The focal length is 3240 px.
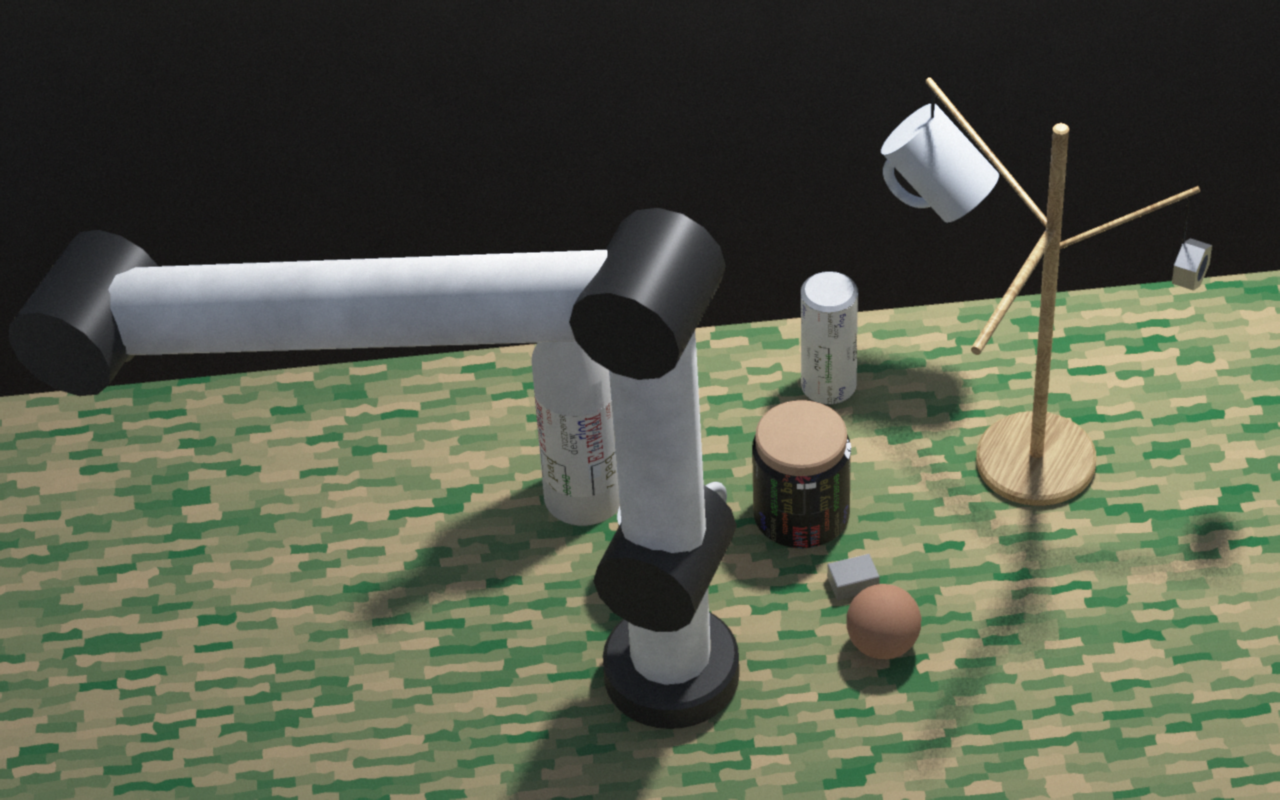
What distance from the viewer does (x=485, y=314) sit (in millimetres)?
2528

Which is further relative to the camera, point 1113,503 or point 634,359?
point 1113,503

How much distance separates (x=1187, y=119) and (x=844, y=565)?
33.00 inches

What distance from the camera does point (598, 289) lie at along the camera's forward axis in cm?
248.6

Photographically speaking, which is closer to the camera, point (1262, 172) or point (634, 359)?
point (634, 359)

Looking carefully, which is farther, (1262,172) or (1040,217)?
(1262,172)

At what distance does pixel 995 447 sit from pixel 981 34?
557 millimetres

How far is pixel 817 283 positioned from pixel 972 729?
1.504 feet

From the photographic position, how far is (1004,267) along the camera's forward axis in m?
3.66

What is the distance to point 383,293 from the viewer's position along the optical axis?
2542mm

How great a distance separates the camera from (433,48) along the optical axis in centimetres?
333.9

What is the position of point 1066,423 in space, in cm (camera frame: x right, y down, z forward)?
(40.2, 2.2, 305.9)

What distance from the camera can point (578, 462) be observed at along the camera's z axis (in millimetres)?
2951

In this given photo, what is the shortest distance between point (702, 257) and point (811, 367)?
0.57 meters

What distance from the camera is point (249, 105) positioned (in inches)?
132.68

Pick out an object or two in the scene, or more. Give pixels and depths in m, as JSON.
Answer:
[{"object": "bottle", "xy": [575, 434], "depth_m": 2.923}, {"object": "block", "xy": [852, 576], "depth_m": 2.934}]

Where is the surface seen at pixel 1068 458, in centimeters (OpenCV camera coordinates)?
(40.0, 5.5, 302.9)

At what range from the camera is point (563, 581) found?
2970 mm
